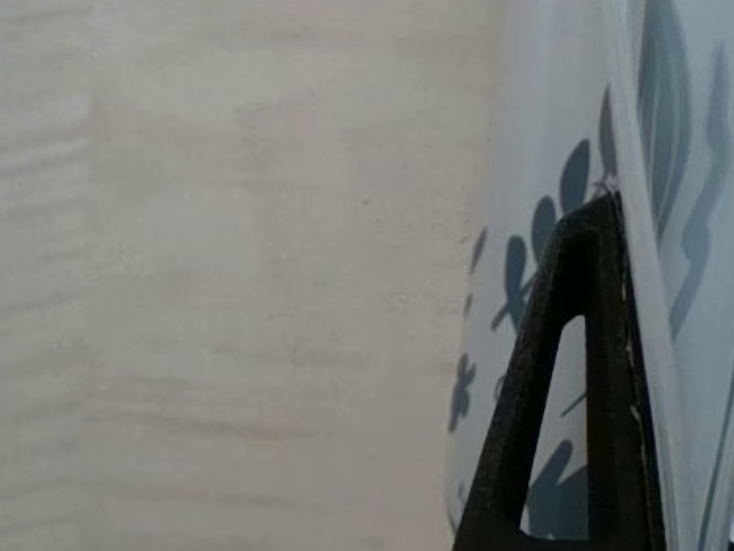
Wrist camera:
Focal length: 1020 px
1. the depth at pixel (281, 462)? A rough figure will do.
The camera is separated from pixel (281, 462) by 26 cm.
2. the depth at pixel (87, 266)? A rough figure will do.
The camera is separated from pixel (87, 266) by 28 cm.
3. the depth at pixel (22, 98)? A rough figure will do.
The camera is separated from pixel (22, 98) by 29 cm.
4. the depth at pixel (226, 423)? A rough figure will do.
The camera is separated from pixel (226, 423) by 26 cm.
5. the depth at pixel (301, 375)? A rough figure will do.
The camera is separated from pixel (301, 375) by 26 cm.
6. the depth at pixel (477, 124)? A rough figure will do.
The camera is separated from pixel (477, 124) by 27 cm.
